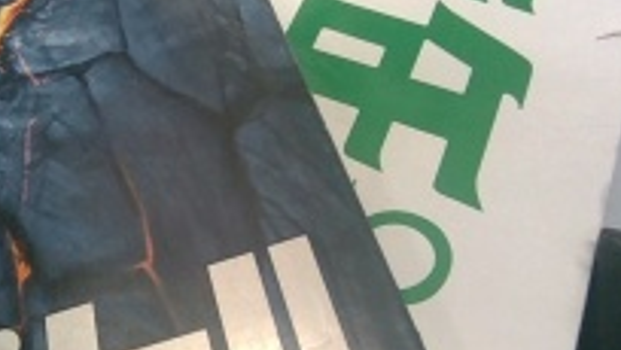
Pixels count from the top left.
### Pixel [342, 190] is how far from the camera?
0.096 m, roughly.

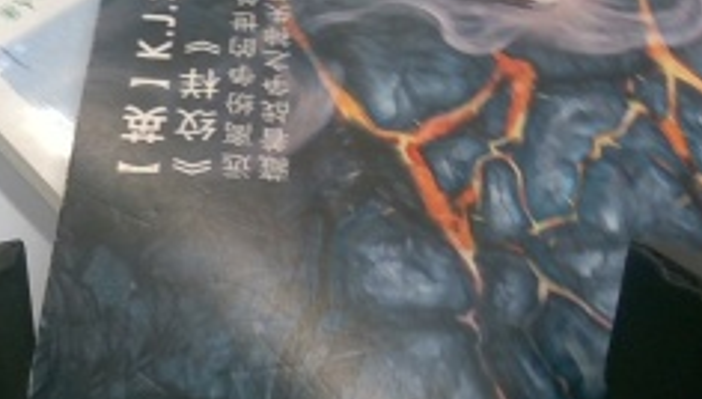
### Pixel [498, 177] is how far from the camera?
0.103 m, roughly.

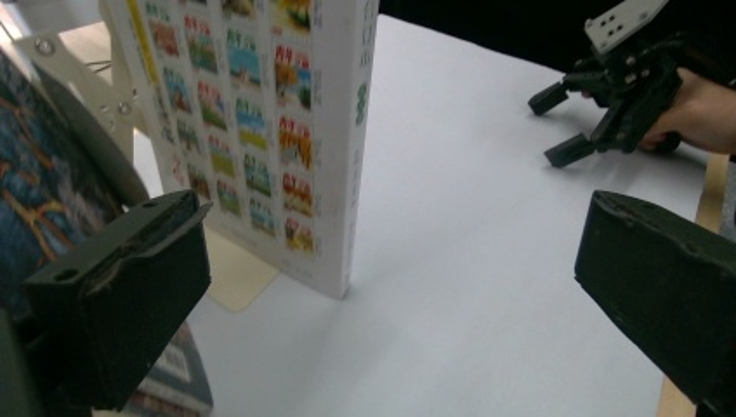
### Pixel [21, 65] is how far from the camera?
0.209 m, roughly.

